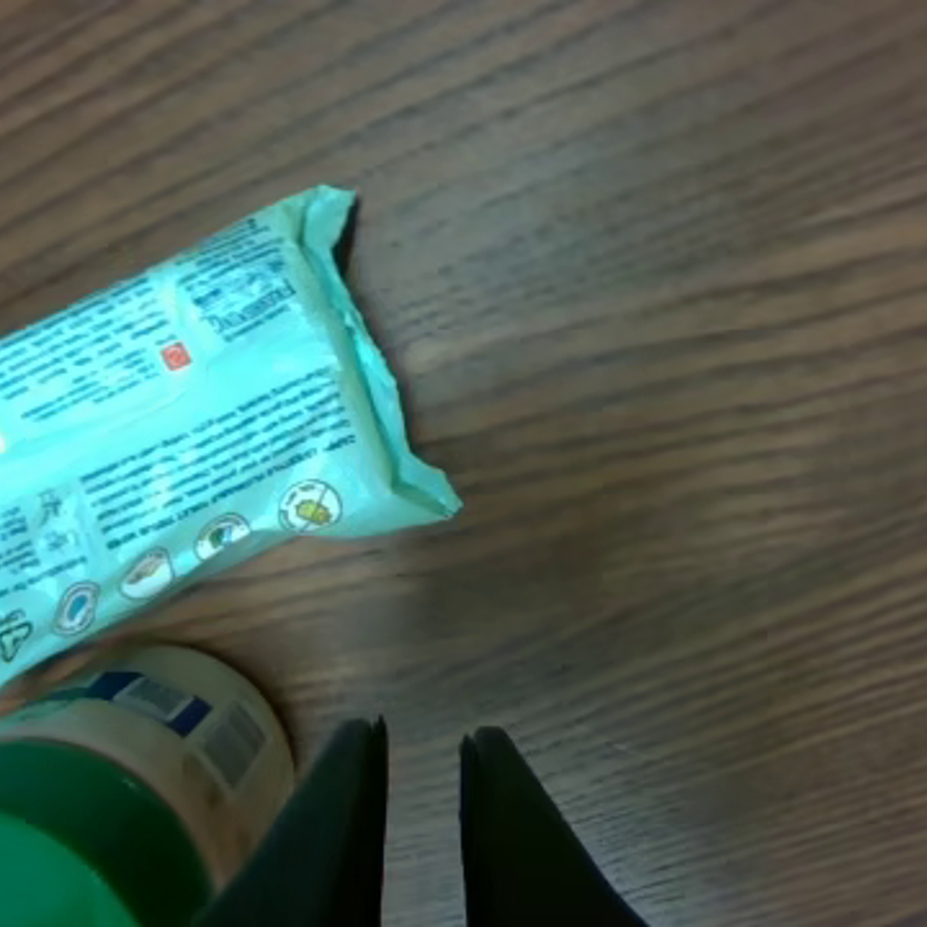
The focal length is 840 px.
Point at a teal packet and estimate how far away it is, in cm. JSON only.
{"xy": [166, 433], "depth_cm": 17.7}
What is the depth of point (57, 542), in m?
0.179
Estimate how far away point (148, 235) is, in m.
0.200
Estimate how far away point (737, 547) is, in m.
0.195
